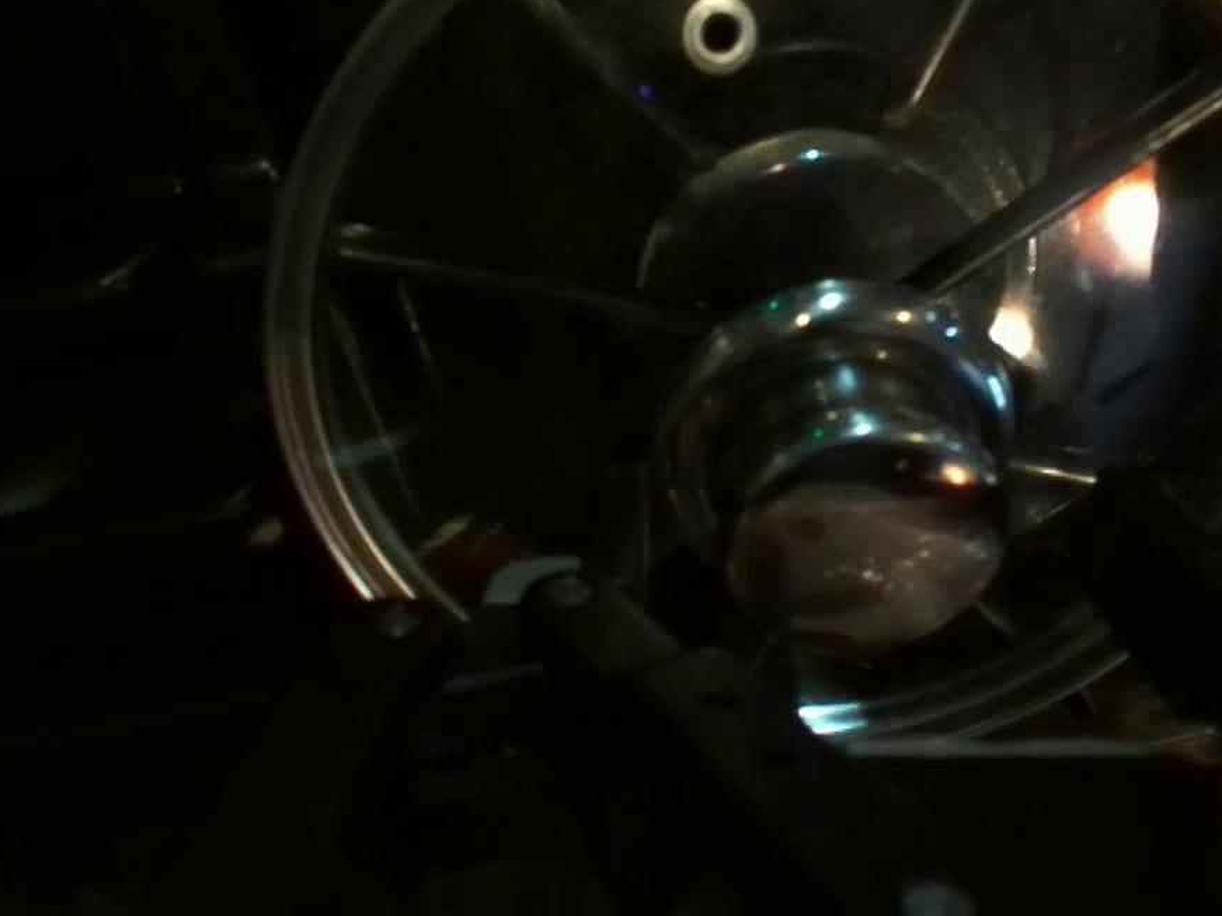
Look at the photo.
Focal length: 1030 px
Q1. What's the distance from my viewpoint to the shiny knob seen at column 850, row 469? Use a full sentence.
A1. From the viewpoint of this photo, the shiny knob seen at column 850, row 469 is 151 mm away.

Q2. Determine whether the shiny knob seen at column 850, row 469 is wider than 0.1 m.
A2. nope

